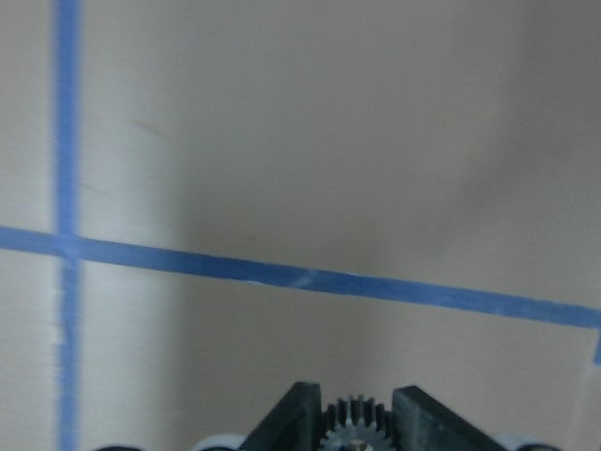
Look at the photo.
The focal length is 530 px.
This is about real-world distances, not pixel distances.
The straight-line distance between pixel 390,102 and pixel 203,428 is 17.2 cm.
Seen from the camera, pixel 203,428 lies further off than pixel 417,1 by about 4.7 cm.
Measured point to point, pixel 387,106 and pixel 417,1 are 4.2 cm apart.
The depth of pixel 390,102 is 21.5 cm.
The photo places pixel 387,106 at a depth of 21.6 cm.
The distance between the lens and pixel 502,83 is 21.2 cm.
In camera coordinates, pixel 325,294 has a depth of 23.6 cm.
